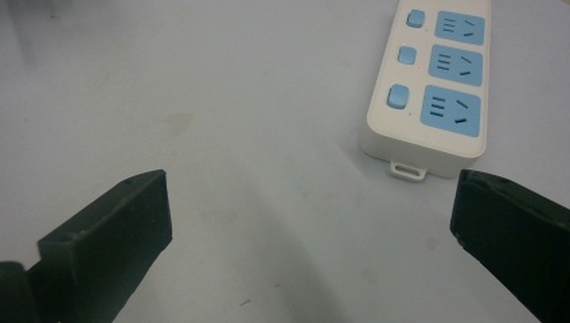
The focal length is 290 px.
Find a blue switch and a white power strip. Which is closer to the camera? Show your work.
Blue switch: pixel (406, 55), depth ≈ 20.6 cm
White power strip: pixel (424, 131), depth ≈ 17.5 cm
Compare the depths: 17.5 < 20.6
Closer to the camera: white power strip
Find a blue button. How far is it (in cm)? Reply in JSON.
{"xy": [398, 94], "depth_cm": 18.6}
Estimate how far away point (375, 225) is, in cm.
17.6
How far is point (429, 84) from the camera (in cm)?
19.2
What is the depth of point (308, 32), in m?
0.267
